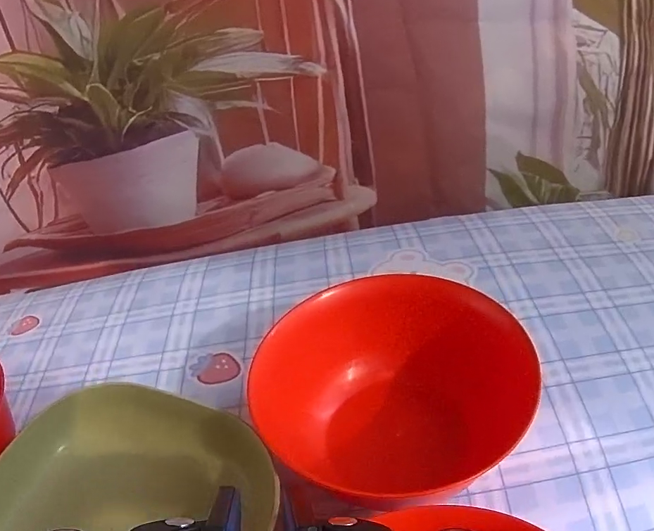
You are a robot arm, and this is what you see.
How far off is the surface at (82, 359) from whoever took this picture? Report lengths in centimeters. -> Depth: 31.2 centimeters.
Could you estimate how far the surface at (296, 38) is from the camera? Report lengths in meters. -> Depth: 0.411 meters.
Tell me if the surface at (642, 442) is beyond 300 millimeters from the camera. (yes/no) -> no
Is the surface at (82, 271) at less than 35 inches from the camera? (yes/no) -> yes
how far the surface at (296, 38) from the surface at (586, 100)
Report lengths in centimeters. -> 27.8 centimeters or so.
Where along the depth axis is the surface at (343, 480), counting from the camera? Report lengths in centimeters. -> 21.4 centimeters or so.
